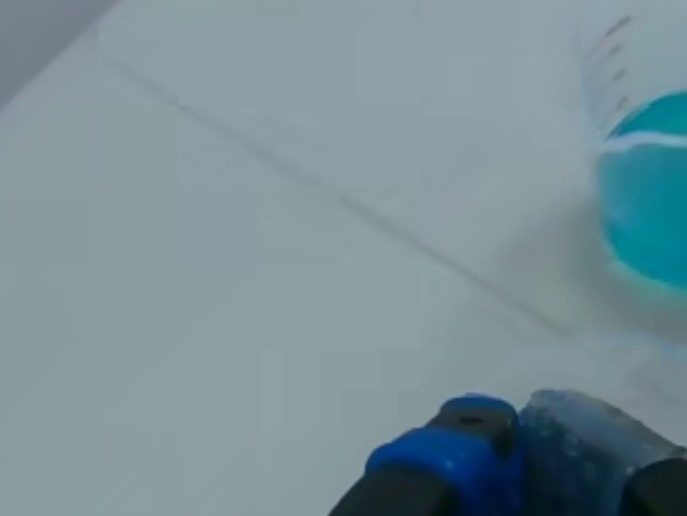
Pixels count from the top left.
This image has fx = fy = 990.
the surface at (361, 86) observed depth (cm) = 45
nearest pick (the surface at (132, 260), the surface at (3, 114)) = surface at (132, 260)
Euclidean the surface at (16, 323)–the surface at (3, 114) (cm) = 14
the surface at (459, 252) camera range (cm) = 38
